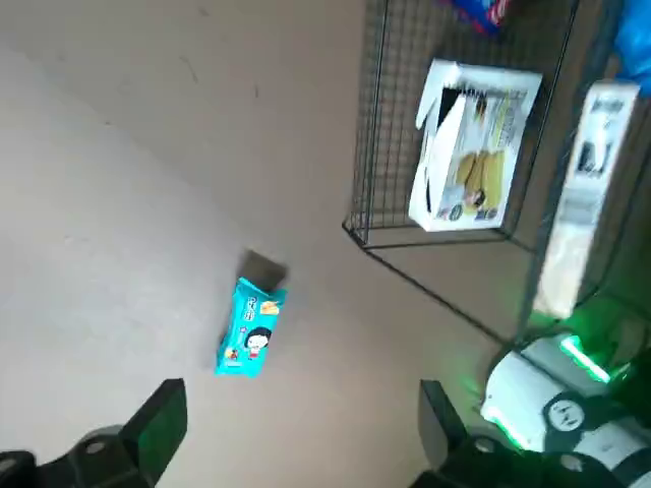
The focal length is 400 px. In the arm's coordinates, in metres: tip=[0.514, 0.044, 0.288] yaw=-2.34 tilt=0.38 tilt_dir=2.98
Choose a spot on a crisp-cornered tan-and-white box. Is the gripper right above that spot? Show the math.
Crisp-cornered tan-and-white box: pixel (479, 154)
Spot straight below the gripper: (259, 192)
Offset right in the image ≈ 0.207 m
Offset up in the image ≈ 0.039 m
Image right, in the arm's axes = (cos(yaw), sin(yaw)) = (cos(-2.34), sin(-2.34)) = (-0.696, -0.718)
Image up, in the arm's axes = (-sin(yaw), cos(yaw)) = (0.718, -0.696)
Move = offset right × image right + offset up × image up = 0.207 × (-0.696, -0.718) + 0.039 × (0.718, -0.696) = (-0.116, -0.176) m
Target = tip + move = (0.514, 0.044) + (-0.116, -0.176) = (0.398, -0.132) m
Length of the move = √((-0.116)² + (-0.176)²) = 0.211 m
Lined up (within 0.02 m)? 0.211 ≥ 0.02, so no
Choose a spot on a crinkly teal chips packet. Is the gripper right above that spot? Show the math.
Crinkly teal chips packet: pixel (250, 327)
Spot straight below the gripper: (259, 192)
Offset right in the image ≈ -0.022 m
Offset up in the image ≈ -0.135 m
Image right, in the arm's axes = (cos(yaw), sin(yaw)) = (cos(-2.34), sin(-2.34)) = (-0.696, -0.718)
Image up, in the arm's axes = (-sin(yaw), cos(yaw)) = (0.718, -0.696)
Move = offset right × image right + offset up × image up = -0.022 × (-0.696, -0.718) + (-0.135) × (0.718, -0.696) = (-0.082, 0.110) m
Target = tip + move = (0.514, 0.044) + (-0.082, 0.110) = (0.432, 0.154) m
Length of the move = √((-0.082)² + 0.110²) = 0.137 m
Lined up (within 0.02 m)? 0.137 ≥ 0.02, so no
